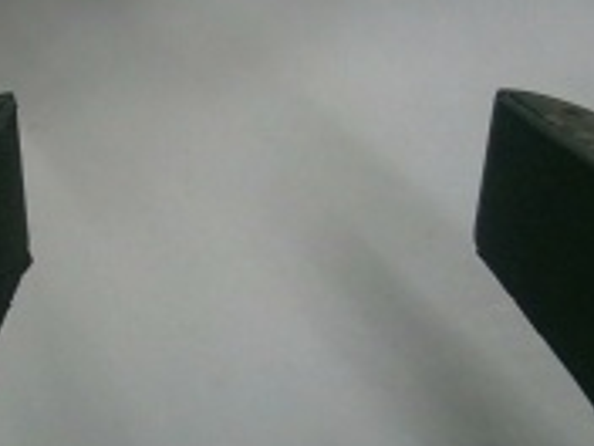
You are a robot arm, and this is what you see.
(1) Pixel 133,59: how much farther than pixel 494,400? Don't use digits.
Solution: sixty-two millimetres
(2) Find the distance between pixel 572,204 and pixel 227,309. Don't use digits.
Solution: ninety-one millimetres
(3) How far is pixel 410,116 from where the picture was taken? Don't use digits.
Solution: one hundred seventy-five millimetres
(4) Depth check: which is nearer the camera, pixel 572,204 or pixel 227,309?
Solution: pixel 572,204
